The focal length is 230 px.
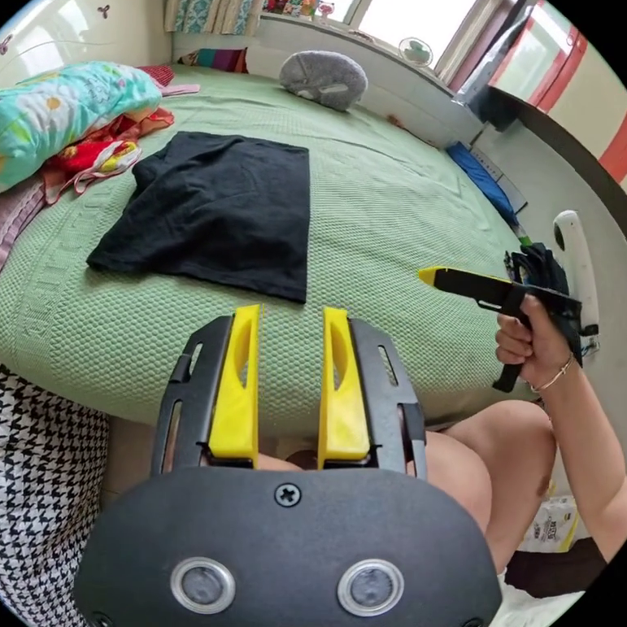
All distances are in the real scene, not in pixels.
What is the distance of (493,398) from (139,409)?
2.173 feet

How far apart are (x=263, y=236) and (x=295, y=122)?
0.612 meters

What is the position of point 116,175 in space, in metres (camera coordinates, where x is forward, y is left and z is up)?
(0.276, 0.357, 0.264)

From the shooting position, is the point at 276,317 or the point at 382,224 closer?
the point at 276,317

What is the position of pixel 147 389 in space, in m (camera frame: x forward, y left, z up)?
(0.209, 0.189, -0.086)

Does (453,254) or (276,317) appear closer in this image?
(276,317)

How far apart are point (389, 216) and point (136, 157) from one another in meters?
0.555

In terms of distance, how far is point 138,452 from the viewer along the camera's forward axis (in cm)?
47.8

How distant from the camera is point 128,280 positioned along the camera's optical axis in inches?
9.19

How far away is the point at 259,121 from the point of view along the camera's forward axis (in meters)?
0.540

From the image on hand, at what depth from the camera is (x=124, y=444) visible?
46.7cm

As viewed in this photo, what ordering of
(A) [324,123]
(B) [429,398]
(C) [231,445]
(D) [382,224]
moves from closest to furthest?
(C) [231,445] → (B) [429,398] → (D) [382,224] → (A) [324,123]

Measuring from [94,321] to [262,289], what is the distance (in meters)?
0.220

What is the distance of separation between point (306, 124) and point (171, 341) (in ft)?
2.595

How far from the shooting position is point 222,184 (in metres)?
0.318

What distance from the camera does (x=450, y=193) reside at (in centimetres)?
77.3

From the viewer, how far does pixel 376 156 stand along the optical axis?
66.7 centimetres

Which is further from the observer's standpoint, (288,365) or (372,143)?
(372,143)

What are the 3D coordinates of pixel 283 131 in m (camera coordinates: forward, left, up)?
(0.532, 0.074, 0.522)

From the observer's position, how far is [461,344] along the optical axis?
1.256ft

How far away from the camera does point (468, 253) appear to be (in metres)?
0.556

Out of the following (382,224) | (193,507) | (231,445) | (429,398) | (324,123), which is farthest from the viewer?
(324,123)

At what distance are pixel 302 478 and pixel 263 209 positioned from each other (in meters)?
0.347
